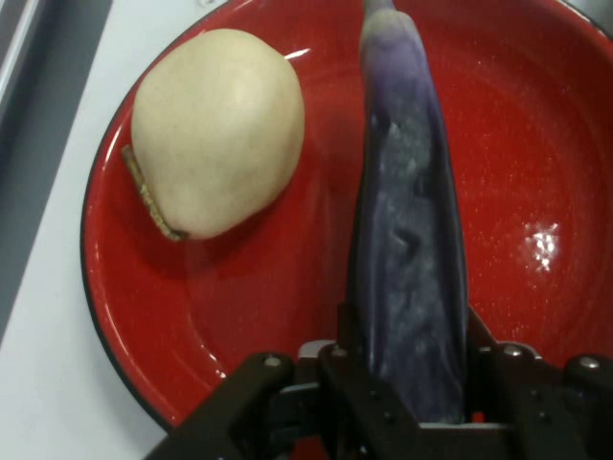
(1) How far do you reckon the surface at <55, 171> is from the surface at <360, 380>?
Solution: about 24.9cm
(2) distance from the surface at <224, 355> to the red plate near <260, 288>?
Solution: about 3.3cm
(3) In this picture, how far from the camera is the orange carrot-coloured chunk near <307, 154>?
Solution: orange carrot-coloured chunk not found
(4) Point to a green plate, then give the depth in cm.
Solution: can't see any green plate
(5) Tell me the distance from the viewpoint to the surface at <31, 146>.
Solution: about 31.9cm
